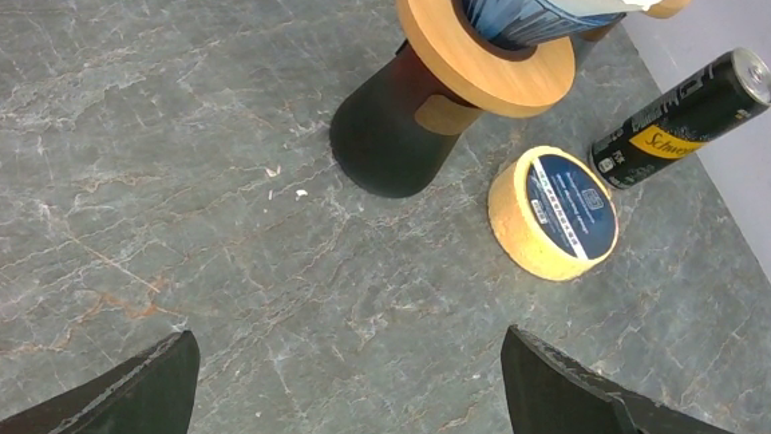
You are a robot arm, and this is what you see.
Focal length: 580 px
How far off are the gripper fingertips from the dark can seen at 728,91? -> 44 cm.
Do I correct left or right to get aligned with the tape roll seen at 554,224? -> Right.
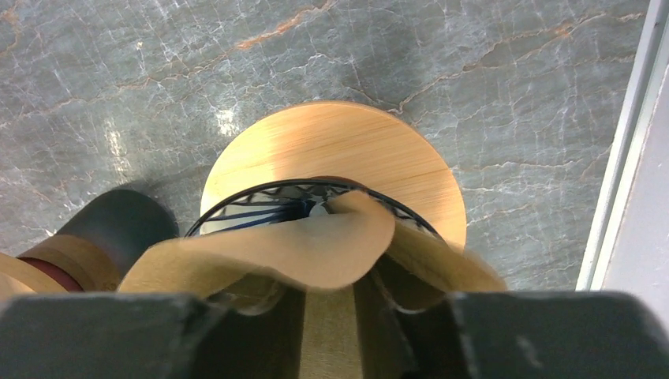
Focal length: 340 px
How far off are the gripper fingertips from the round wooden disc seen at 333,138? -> 4 cm.
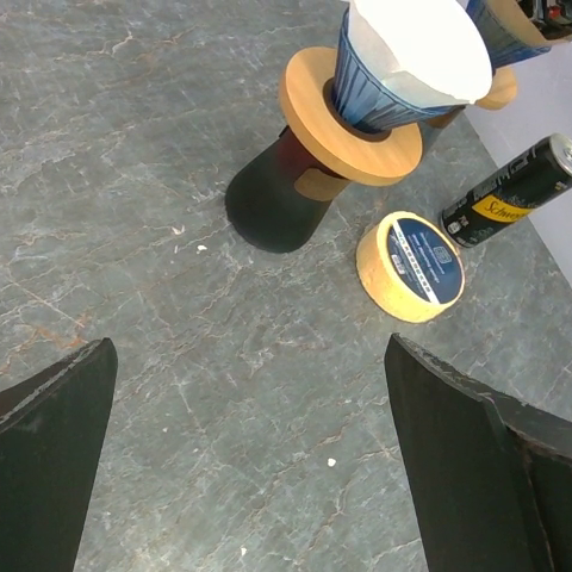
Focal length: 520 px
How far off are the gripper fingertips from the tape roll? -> 37 cm.
